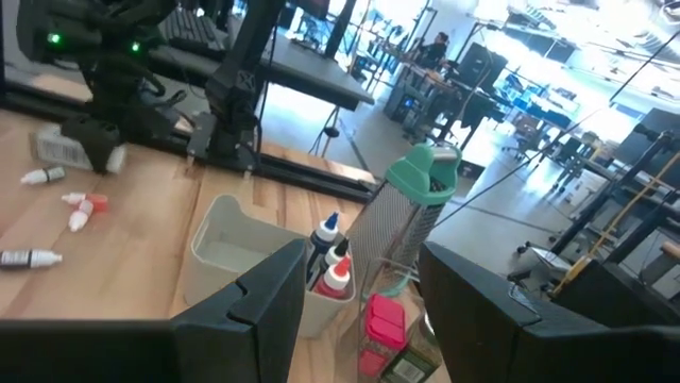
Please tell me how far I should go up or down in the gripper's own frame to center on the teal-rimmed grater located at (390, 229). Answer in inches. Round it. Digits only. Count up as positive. -7
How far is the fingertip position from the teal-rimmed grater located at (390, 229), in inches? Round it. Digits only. 16
